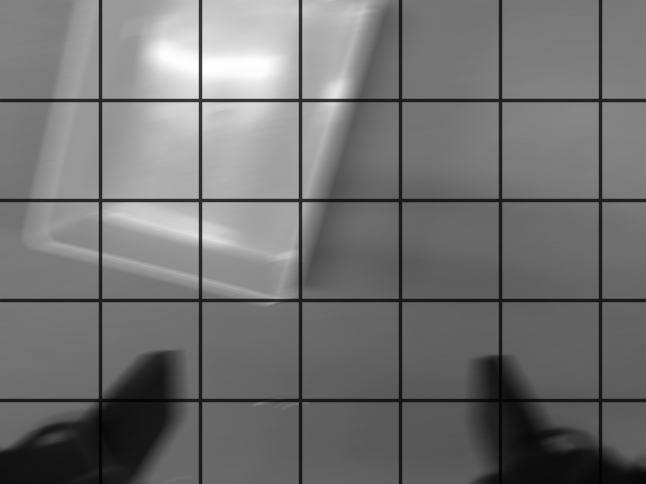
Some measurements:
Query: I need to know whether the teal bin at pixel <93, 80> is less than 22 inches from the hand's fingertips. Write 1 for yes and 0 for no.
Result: 1
